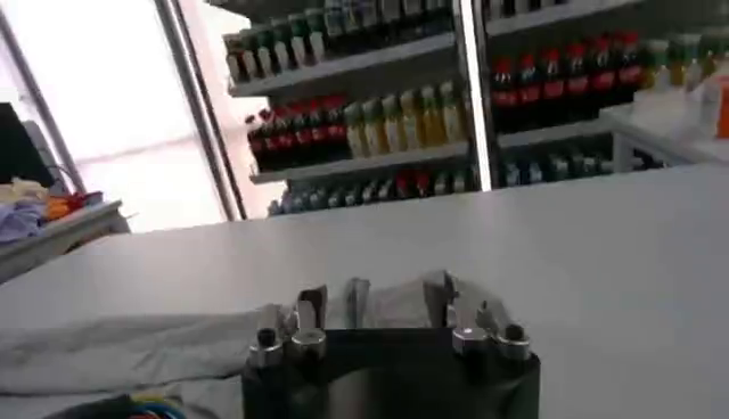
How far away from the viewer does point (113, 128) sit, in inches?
98 inches

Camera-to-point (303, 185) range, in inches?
71 inches

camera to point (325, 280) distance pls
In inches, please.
18 inches

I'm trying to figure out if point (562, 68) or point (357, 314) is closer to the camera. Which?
point (357, 314)

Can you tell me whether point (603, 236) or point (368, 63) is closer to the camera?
point (603, 236)

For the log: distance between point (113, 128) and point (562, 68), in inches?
105 inches

